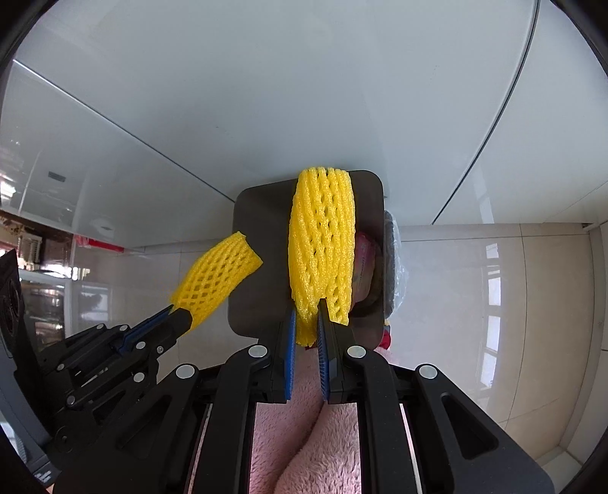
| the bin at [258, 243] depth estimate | 33.9 centimetres |
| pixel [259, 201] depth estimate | 32.0 centimetres |
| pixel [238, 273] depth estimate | 17.7 centimetres |
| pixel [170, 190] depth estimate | 32.1 centimetres |
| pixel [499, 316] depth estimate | 45.2 centimetres |
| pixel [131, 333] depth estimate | 11.9 centimetres |
